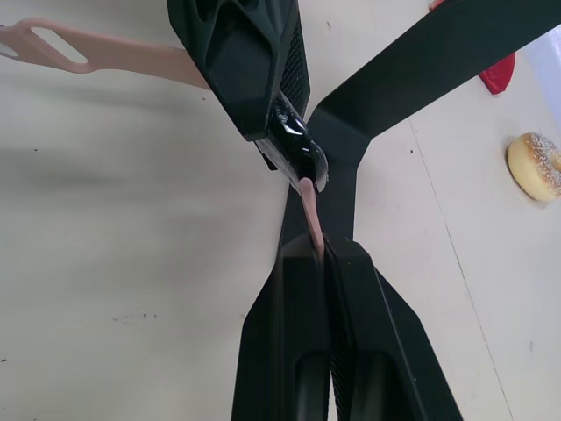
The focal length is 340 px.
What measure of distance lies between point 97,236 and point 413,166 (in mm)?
245

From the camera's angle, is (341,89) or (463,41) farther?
(341,89)

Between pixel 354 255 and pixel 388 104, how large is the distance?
0.531 ft

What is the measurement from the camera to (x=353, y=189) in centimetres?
23.8

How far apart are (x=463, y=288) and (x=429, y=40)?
19.7 cm

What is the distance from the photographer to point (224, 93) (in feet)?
0.23

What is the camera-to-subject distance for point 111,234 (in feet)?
0.48

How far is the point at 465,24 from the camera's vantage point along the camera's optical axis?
0.15 meters

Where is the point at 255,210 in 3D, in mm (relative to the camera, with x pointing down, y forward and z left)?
(0, 192, 14)

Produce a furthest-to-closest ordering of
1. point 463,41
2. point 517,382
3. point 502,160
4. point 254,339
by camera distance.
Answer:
point 502,160
point 517,382
point 463,41
point 254,339

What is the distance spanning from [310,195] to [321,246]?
1.3 centimetres

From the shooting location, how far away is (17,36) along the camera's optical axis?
0.306 feet

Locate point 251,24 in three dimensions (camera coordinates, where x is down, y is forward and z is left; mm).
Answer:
(-37, 68, 6)

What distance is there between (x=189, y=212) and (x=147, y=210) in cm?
2.0

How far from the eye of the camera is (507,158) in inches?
15.99

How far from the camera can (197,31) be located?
6.6 centimetres

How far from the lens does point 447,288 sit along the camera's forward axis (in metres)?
0.26

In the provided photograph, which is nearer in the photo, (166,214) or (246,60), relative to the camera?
(246,60)

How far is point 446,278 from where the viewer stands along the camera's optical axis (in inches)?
10.52

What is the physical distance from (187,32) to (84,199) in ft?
0.35

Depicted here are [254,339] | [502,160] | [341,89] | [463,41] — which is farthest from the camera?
[502,160]

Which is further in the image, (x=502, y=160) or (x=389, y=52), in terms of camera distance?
(x=502, y=160)

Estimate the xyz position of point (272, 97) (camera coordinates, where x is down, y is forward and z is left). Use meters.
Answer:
(-0.024, 0.073, 0.002)
